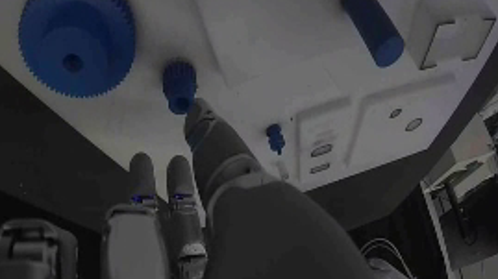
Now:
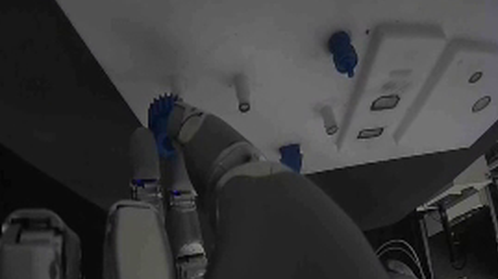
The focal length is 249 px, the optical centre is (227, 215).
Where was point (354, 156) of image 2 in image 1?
[314, 182]
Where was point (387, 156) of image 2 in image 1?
[346, 175]
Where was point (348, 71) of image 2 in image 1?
[278, 150]
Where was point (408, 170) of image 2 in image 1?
[374, 178]
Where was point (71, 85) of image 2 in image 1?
[110, 182]
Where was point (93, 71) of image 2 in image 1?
[123, 174]
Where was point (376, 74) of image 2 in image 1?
[306, 140]
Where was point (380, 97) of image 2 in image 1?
[315, 148]
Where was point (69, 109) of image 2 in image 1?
[109, 194]
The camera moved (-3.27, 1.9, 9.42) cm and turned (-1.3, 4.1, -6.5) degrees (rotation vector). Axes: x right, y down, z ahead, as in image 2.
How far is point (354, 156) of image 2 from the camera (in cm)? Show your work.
In image 1: (314, 182)
Lens distortion: too large to triangulate
Depth by eye ≈ 24.6 cm
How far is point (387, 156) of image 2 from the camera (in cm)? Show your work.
In image 1: (346, 175)
Lens distortion: too large to triangulate
Depth by eye ≈ 25.0 cm
